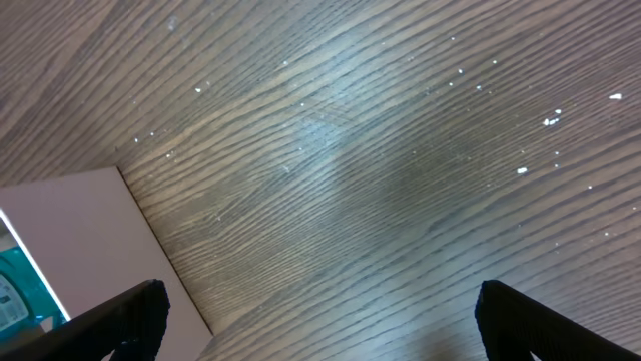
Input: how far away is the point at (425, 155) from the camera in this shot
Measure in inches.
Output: About 9.8 in.
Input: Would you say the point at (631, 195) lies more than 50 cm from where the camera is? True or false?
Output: False.
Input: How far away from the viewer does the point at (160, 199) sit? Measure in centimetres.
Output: About 29.6 cm.
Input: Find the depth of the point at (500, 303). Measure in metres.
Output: About 0.082 m.
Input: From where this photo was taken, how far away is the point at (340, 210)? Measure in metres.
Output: About 0.268 m.
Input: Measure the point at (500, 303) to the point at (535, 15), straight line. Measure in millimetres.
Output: About 222 mm.
